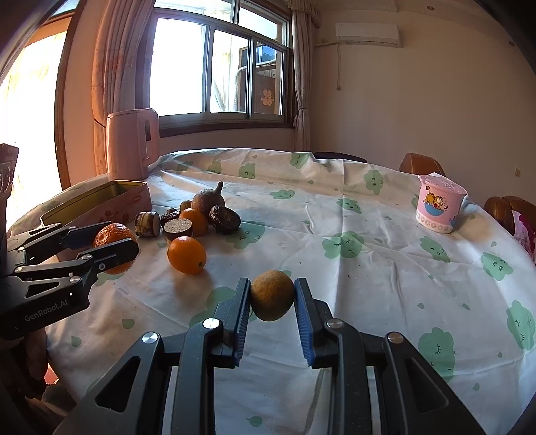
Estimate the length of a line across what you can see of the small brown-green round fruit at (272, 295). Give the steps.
True size ≈ 2.5 cm
Opposite edges: (261, 273), (282, 315)
Size in the image = √((282 - 261)² + (315 - 273)²) = 47 px
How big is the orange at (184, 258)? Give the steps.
True size ≈ 3.4 cm
Opposite edges: (178, 271), (195, 238)
Size in the image = √((195 - 178)² + (271 - 238)²) = 37 px
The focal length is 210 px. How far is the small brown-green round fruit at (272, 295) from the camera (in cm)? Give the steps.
Distance from the camera = focal length × true size / size in the image = 210 × 2.5 / 47 = 11.2 cm
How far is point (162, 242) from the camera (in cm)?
22.9
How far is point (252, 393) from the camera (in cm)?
9.2
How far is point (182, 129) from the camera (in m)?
1.227
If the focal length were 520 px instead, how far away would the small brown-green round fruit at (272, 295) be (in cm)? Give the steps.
Distance from the camera = focal length × true size / size in the image = 520 × 2.5 / 47 = 27.7 cm
